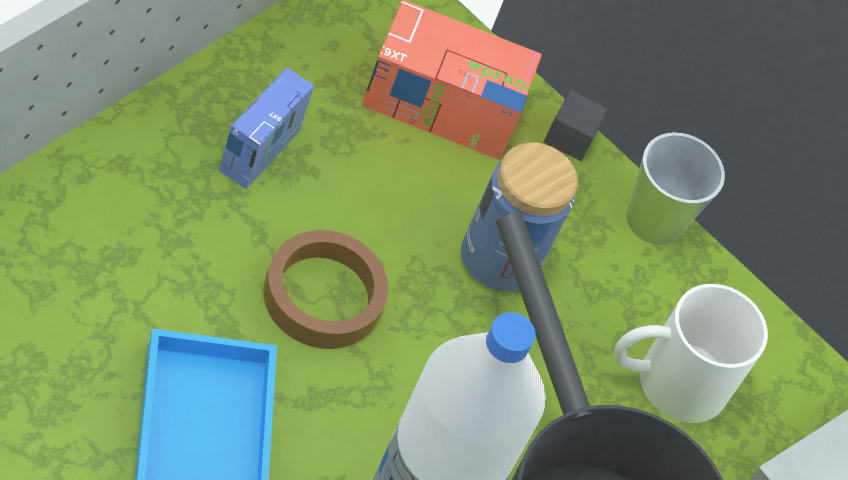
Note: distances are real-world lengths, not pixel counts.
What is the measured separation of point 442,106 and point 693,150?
8.61 inches

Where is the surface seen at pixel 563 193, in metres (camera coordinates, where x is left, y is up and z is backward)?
(-0.111, 0.037, -1.798)

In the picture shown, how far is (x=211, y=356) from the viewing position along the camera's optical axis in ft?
5.864

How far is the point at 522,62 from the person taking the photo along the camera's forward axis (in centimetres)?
193.9

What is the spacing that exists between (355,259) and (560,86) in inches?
28.94

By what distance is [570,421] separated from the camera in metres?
1.735

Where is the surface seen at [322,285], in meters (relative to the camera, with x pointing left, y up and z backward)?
(0.084, -0.037, -1.852)

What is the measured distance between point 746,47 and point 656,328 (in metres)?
0.568

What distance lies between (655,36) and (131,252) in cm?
76.5

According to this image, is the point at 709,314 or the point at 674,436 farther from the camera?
the point at 709,314

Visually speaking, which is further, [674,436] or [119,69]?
[119,69]

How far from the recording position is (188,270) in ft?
6.005

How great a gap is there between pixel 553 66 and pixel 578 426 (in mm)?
844

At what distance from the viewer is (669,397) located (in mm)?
1842

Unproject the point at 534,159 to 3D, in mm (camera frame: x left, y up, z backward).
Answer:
(-89, 65, -1810)

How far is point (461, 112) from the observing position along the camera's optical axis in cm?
193.1

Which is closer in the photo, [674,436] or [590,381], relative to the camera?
[674,436]

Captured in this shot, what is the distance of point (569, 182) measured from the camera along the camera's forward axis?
180.5cm

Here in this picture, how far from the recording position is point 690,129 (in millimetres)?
2414

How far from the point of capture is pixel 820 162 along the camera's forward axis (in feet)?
7.538

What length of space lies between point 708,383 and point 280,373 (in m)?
0.344
